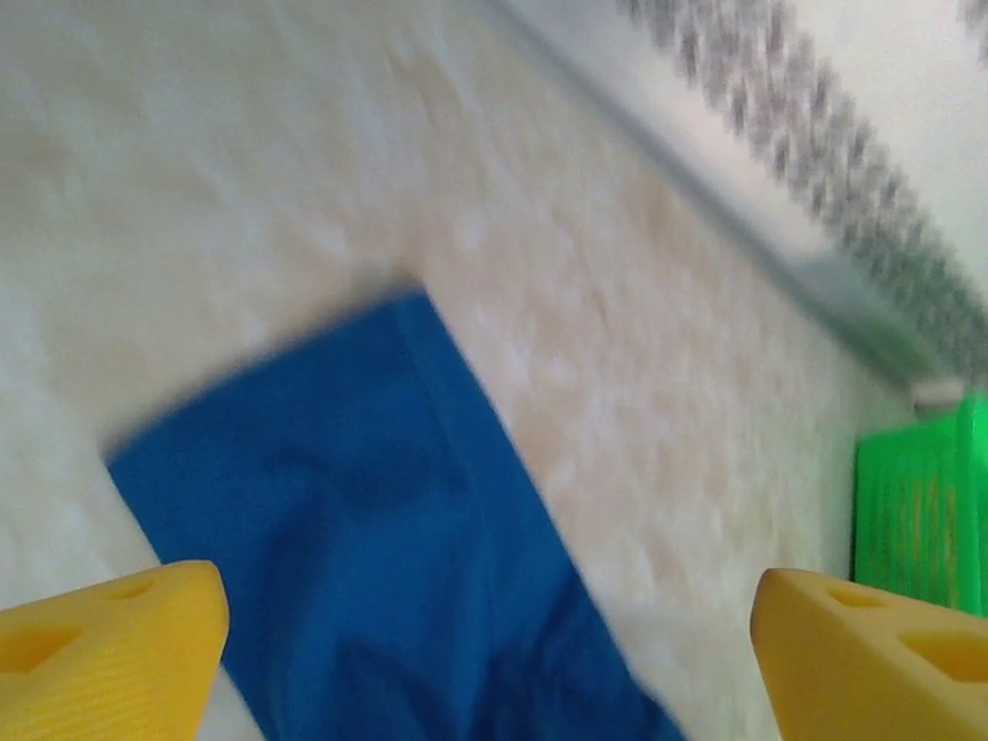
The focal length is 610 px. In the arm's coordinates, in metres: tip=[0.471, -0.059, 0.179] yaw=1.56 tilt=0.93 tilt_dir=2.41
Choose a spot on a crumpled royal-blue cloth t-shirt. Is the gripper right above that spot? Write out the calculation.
Crumpled royal-blue cloth t-shirt: at (372, 525)
Where the gripper would land: (192, 538)
Error right in the picture ≈ 0.066 m
Error up in the picture ≈ 0.003 m
Picture right, in the arm's axes = (cos(yaw), sin(yaw)) = (cos(1.56), sin(1.56)) = (0.011, 1.000)
Picture up, in the arm's axes = (-sin(yaw), cos(yaw)) = (-1.000, 0.011)
Move = error right * picture right + error up * picture up = 0.066 * (0.011, 1.000) + 0.003 * (-1.000, 0.011) = (-0.002, 0.066) m
New position = tip + move = (0.471, -0.059) + (-0.002, 0.066) = (0.469, 0.007) m
Distance to move = sqrt((-0.002)^2 + 0.066^2) = 0.066 m
Lined up (within 0.02 m)? 0.066 >= 0.02, so no
